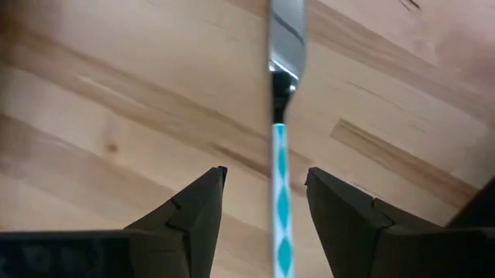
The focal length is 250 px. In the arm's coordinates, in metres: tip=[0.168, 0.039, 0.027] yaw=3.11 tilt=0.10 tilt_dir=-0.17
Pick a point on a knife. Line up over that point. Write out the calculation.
Knife: at (280, 154)
Going straight down, the gripper lands at: (271, 151)
Gap right in the image ≈ 0.005 m
Gap up in the image ≈ -0.002 m
Image right, in the arm's axes = (cos(yaw), sin(yaw)) = (cos(3.11), sin(3.11)) = (-1.000, 0.032)
Image up, in the arm's axes = (-sin(yaw), cos(yaw)) = (-0.032, -1.000)
Move = gap right · image right + gap up · image up = 0.005 · (-1.000, 0.032) + (-0.002) · (-0.032, -1.000) = (-0.005, 0.002) m
New position = tip + move = (0.168, 0.039) + (-0.005, 0.002) = (0.163, 0.041) m
Distance to move = √((-0.005)² + 0.002²) = 0.005 m
Lined up to begin with (within 0.02 m)? 0.005 < 0.02, so yes
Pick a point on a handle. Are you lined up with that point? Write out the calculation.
Handle: at (281, 224)
Going straight down, the gripper lands at: (271, 151)
Gap right in the image ≈ 0.007 m
Gap up in the image ≈ -0.046 m
Image right, in the arm's axes = (cos(yaw), sin(yaw)) = (cos(3.11), sin(3.11)) = (-1.000, 0.032)
Image up, in the arm's axes = (-sin(yaw), cos(yaw)) = (-0.032, -1.000)
Move = gap right · image right + gap up · image up = 0.007 · (-1.000, 0.032) + (-0.046) · (-0.032, -1.000) = (-0.006, 0.046) m
New position = tip + move = (0.168, 0.039) + (-0.006, 0.046) = (0.162, 0.085) m
Distance to move = √((-0.006)² + 0.046²) = 0.046 m
Lined up (within 0.02 m)? 0.046 ≥ 0.02, so no
